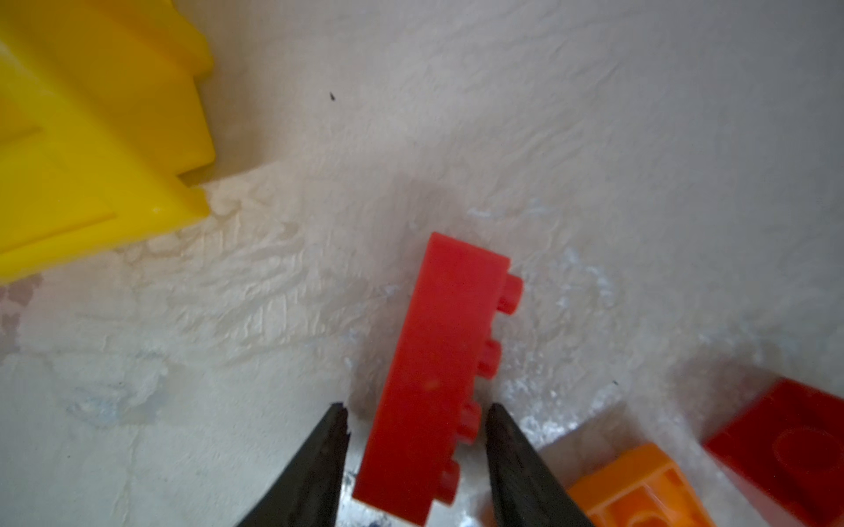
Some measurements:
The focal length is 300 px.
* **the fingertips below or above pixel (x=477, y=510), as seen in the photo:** Above
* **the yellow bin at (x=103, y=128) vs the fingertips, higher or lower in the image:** Higher
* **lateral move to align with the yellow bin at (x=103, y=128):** Left 0.061 m
